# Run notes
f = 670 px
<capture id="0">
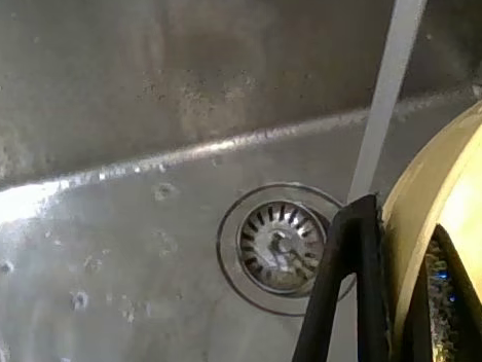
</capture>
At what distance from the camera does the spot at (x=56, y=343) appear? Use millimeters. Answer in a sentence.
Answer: It's about 451 millimetres away.
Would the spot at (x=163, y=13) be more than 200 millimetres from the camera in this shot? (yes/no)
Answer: yes
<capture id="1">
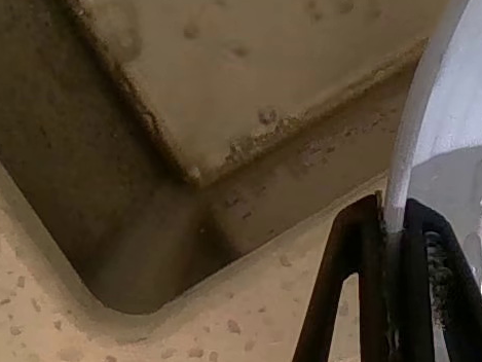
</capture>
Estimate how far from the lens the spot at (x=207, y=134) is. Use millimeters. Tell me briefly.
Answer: Depth: 361 millimetres.
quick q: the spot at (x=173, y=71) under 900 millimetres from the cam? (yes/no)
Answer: yes
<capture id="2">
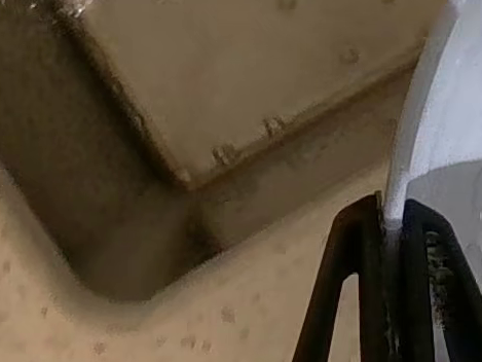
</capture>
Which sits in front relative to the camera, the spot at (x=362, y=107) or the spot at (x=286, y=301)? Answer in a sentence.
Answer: The spot at (x=286, y=301) is in front.
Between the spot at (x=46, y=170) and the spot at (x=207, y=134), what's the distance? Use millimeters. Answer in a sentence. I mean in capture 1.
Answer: The distance is about 168 millimetres.
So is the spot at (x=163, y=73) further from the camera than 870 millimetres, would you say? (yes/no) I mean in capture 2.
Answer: no
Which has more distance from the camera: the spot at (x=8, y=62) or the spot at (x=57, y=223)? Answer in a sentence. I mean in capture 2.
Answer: My answer is the spot at (x=8, y=62).
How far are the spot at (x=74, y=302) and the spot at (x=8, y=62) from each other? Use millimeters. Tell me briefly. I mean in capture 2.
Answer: Close to 97 millimetres.
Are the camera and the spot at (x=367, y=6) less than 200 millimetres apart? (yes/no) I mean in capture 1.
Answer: no
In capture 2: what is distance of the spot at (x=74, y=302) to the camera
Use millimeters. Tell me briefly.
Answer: Roughly 163 millimetres.
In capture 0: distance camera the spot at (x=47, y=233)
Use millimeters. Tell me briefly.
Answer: Approximately 490 millimetres.
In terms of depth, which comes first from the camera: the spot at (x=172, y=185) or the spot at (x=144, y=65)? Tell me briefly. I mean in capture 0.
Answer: Closer: the spot at (x=144, y=65)
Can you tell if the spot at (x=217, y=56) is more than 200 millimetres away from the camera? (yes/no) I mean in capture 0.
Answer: yes
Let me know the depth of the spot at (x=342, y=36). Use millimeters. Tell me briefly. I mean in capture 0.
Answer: 468 millimetres, roughly.
